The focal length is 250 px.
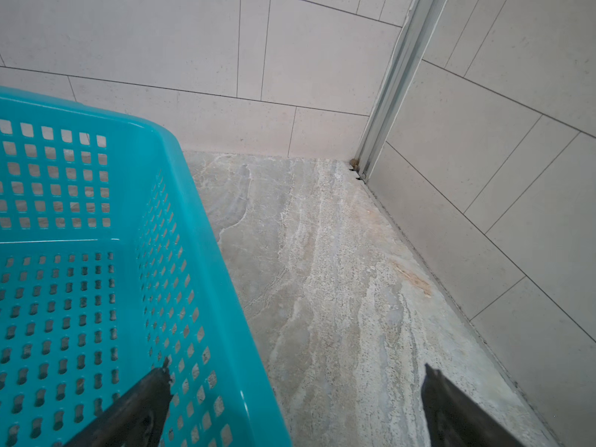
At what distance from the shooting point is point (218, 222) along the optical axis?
0.959 ft

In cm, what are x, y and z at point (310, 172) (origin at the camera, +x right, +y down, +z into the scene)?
(2.0, -7.8, 41.6)

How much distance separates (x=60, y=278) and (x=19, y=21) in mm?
272

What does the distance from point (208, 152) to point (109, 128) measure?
0.217 metres

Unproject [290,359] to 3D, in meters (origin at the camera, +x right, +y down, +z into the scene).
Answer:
(-0.006, 0.101, 0.197)

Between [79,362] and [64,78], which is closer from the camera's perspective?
[79,362]

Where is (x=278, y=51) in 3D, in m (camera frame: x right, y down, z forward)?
(-0.027, -0.231, 0.369)

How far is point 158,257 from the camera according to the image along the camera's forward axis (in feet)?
0.603

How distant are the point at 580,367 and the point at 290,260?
0.274 meters

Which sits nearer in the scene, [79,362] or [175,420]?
[175,420]

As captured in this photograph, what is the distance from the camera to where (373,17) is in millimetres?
372

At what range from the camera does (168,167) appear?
0.597 ft

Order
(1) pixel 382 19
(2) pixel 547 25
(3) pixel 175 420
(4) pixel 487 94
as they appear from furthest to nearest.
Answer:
(1) pixel 382 19
(4) pixel 487 94
(2) pixel 547 25
(3) pixel 175 420

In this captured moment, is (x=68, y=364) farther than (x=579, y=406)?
No

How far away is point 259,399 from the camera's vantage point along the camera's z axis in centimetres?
8.8

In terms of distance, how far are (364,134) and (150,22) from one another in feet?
1.155

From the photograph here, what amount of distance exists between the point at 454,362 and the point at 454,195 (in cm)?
18.6

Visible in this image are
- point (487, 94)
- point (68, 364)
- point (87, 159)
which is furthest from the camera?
point (487, 94)

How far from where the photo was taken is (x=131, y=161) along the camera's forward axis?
20.8cm

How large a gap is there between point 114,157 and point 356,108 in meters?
0.378

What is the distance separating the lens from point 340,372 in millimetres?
198

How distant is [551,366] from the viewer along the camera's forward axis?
23.5cm

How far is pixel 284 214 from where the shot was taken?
32.7cm
